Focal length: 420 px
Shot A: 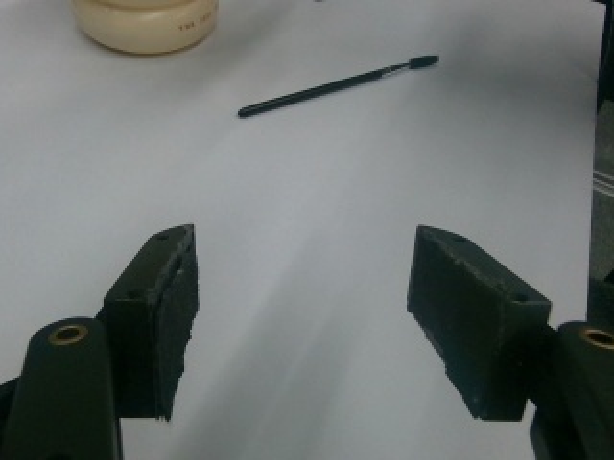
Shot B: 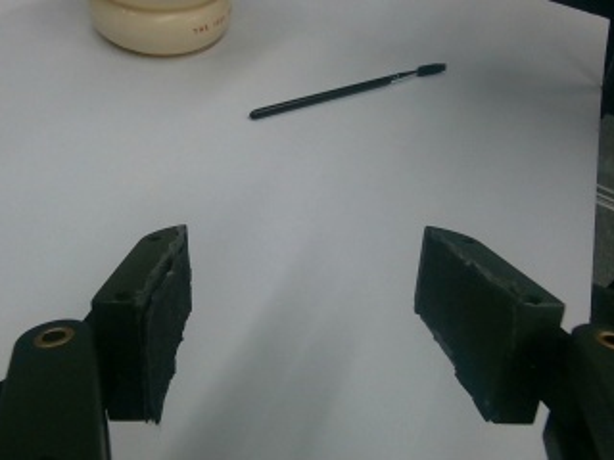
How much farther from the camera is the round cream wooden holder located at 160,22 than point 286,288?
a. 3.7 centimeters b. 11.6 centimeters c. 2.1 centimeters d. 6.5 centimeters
d
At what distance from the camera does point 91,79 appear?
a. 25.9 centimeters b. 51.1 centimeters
a
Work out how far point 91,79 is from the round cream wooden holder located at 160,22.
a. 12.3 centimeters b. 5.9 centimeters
b
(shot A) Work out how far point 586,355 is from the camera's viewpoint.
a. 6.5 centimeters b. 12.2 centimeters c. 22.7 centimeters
a
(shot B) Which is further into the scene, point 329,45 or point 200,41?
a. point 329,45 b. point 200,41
a
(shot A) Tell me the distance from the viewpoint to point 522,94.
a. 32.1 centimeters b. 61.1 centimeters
a
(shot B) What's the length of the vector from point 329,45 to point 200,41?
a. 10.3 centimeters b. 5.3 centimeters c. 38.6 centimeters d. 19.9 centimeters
a
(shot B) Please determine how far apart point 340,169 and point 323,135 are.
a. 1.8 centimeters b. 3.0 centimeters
b
